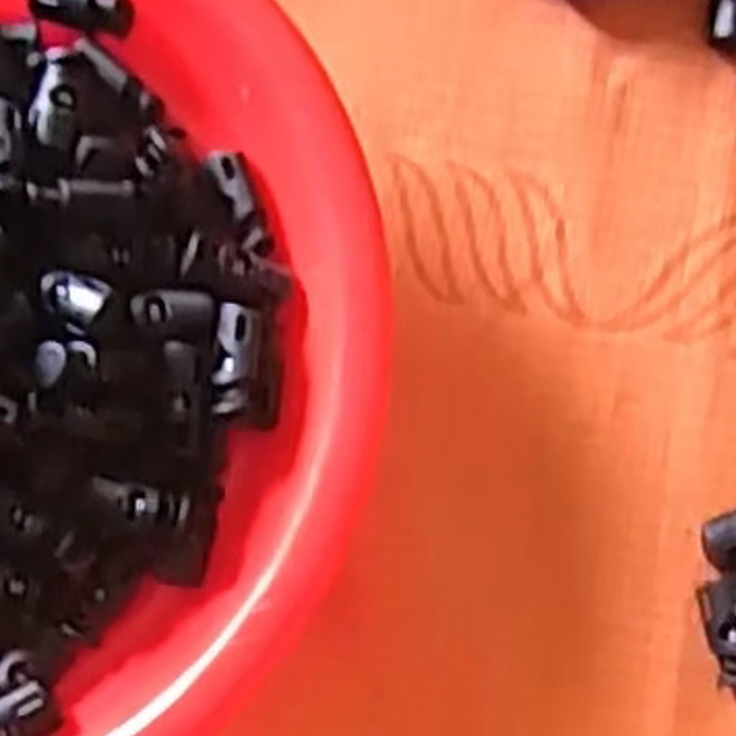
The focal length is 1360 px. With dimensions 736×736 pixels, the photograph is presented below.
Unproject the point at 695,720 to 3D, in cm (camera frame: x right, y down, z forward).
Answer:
(8.2, 8.8, 33.8)

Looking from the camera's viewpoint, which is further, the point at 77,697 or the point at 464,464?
the point at 464,464

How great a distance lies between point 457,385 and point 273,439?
54 mm

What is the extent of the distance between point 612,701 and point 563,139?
150 mm

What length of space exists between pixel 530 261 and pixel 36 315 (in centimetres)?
13.2

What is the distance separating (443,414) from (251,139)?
0.085m

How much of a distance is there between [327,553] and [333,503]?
1.2 cm

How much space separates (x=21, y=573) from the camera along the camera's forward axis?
0.323 metres

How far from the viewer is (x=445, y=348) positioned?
36.3cm

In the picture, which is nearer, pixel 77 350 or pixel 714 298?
pixel 77 350

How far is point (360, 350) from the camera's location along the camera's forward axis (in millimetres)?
329

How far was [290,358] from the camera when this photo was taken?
339mm

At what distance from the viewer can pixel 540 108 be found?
38.2cm

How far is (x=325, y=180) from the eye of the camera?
1.119ft

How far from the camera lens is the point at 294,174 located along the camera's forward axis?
345 millimetres

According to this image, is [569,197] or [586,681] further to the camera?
[569,197]

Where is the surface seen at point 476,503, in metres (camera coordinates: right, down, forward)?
(0.028, 0.035, 0.354)

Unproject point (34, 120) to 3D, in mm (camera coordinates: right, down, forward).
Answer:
(-82, -60, 340)

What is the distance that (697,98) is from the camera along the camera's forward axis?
15.04 inches

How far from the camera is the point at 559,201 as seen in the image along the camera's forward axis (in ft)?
1.235

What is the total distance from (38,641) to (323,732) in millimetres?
77
